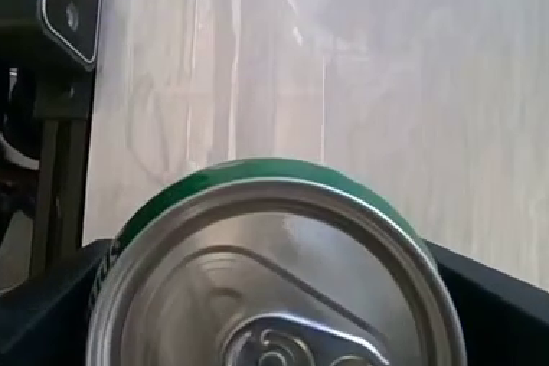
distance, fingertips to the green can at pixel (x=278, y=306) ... 38 mm
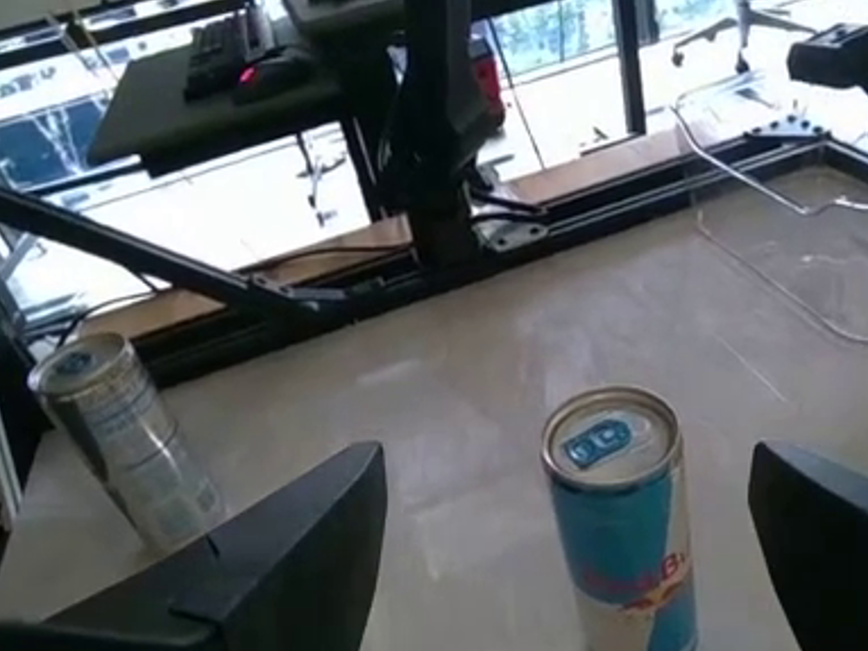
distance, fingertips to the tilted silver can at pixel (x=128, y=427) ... 358 mm
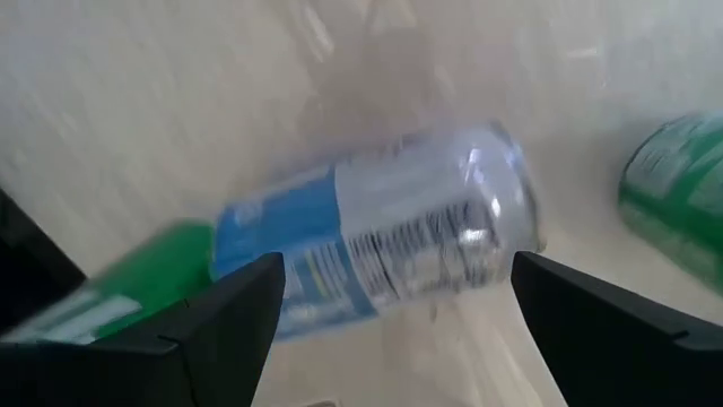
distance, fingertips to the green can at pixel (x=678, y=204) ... 102 mm
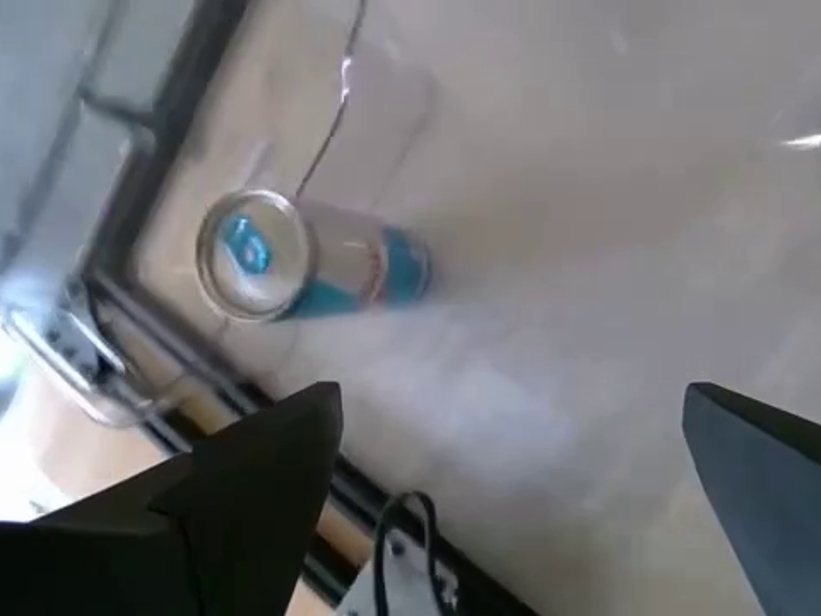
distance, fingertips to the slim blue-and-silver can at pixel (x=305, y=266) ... 128 mm
